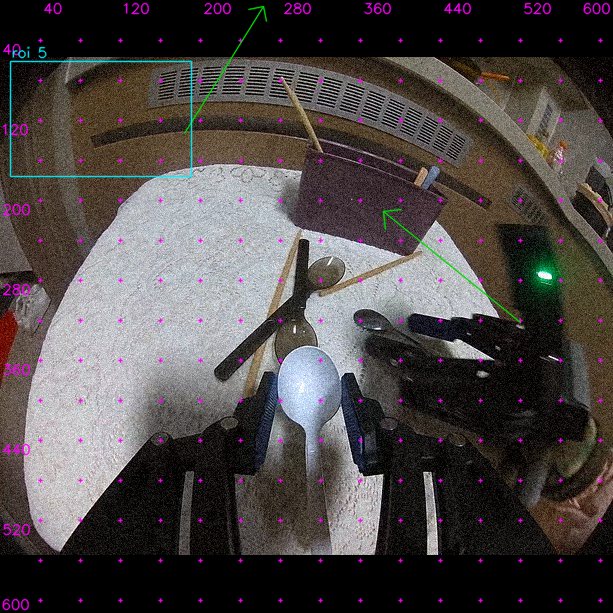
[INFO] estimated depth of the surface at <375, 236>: 28.9 cm
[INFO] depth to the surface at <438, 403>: 10.8 cm
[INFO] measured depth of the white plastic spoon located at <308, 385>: 12.6 cm
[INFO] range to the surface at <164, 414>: 12.9 cm
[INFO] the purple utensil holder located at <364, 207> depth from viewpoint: 25.7 cm
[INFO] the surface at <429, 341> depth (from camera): 22.4 cm
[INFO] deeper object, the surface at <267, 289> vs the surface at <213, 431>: the surface at <267, 289>
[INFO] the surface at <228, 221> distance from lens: 26.3 cm
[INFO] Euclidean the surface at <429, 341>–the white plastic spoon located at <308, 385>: 16.1 cm
